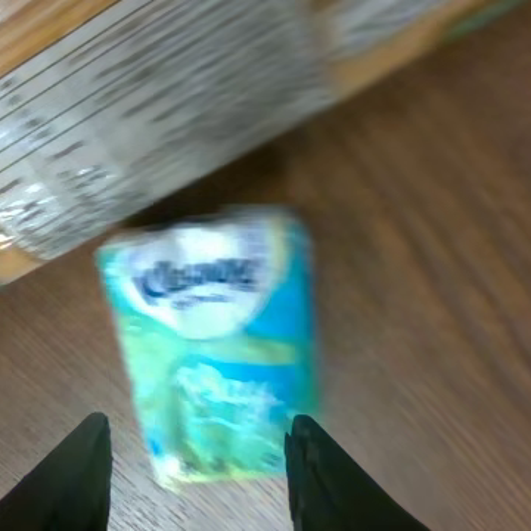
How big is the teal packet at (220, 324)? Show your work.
True span ≈ 7.2 cm
Edges: (196, 221), (257, 477)
Apparent span = √((257 − 196)² + (477 − 221)²) = 263 px
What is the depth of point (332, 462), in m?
0.072
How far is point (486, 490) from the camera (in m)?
0.165
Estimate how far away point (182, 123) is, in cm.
10.7
